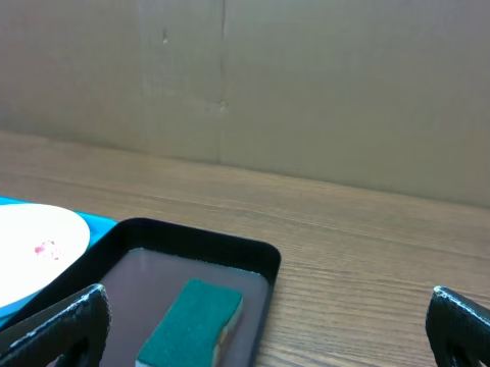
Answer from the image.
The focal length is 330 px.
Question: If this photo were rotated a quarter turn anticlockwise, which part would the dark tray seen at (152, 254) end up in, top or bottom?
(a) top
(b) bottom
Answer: b

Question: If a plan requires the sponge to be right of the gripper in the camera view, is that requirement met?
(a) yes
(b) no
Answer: b

